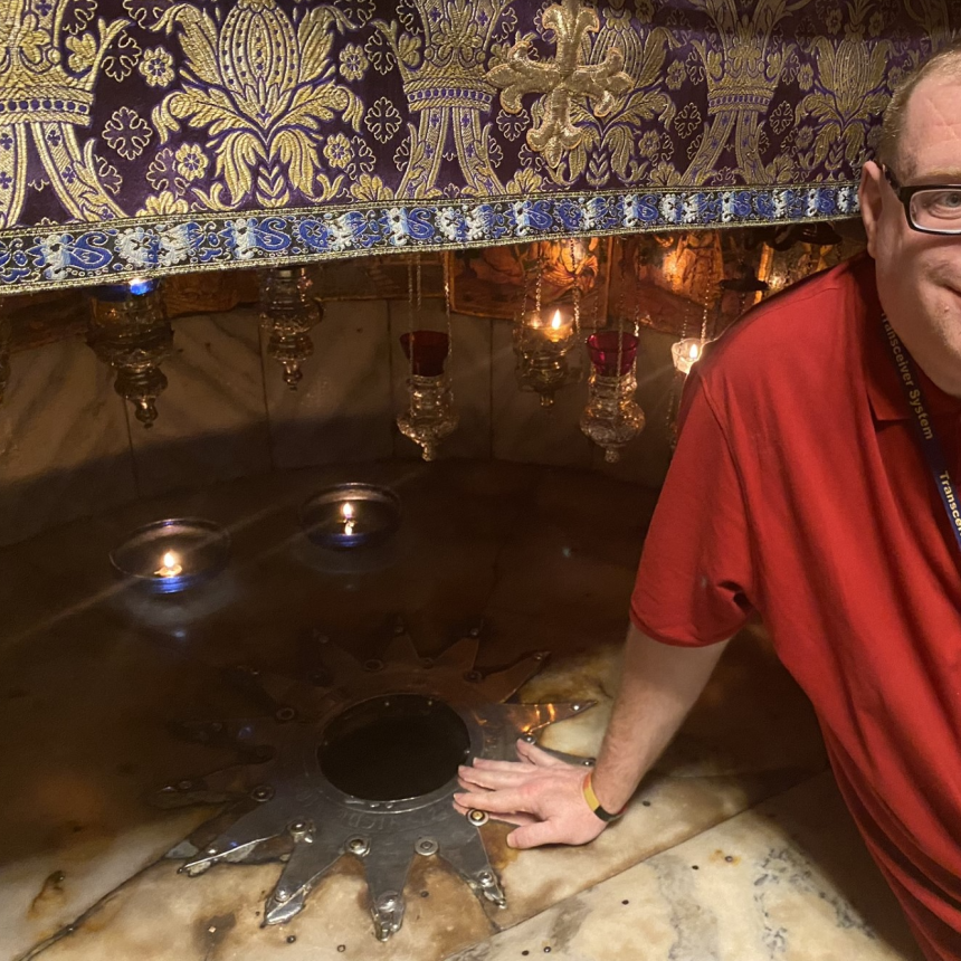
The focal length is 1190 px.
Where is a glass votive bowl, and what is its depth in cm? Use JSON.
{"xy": [172, 553], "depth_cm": 142.4}
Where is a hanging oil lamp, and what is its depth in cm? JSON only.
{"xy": [428, 372], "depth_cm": 132.1}
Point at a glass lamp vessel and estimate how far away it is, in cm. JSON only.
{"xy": [133, 341], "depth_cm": 111.8}
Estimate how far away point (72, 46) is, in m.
0.620
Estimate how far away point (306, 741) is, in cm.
113.7
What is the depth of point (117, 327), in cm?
111.3
